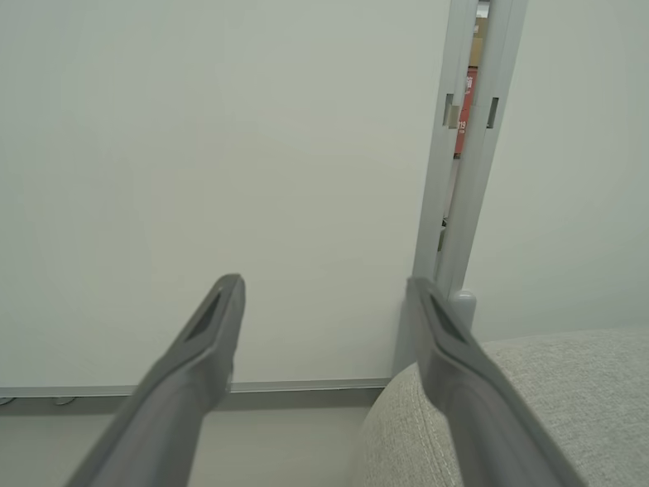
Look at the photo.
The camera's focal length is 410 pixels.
camera-to-point at 286,381 distance: 0.629 m
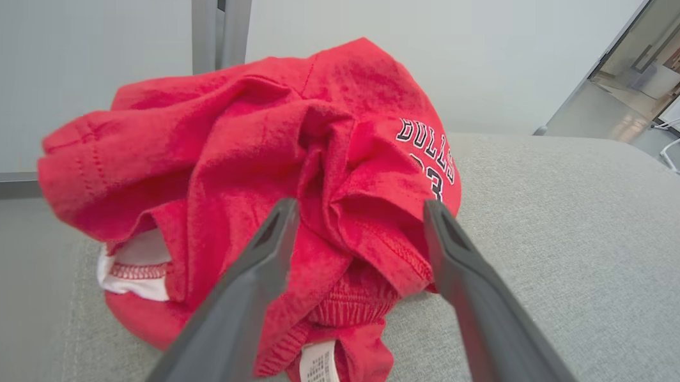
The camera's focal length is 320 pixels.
camera-to-tag at 319,375 distance: 0.140 m
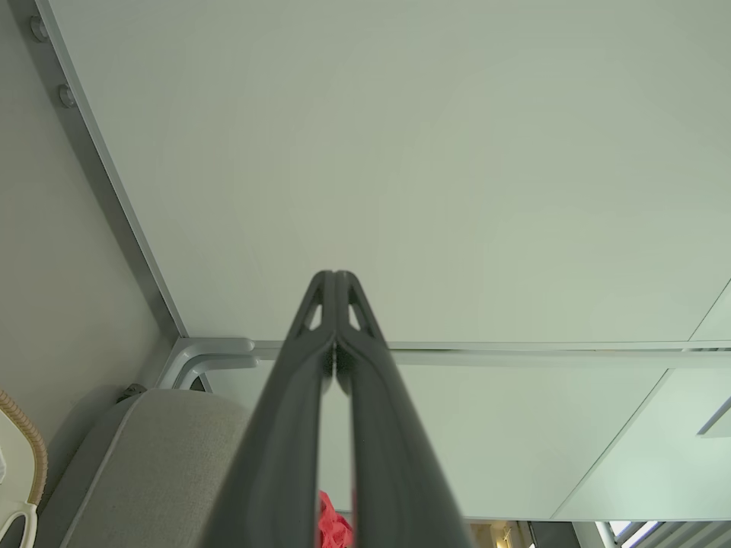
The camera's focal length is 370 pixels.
camera-to-point at 312,24 distance: 0.514 m
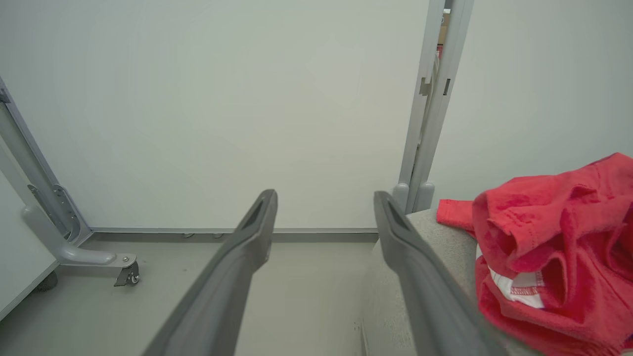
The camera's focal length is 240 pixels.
camera-to-seat at 456,258 distance: 0.293 m
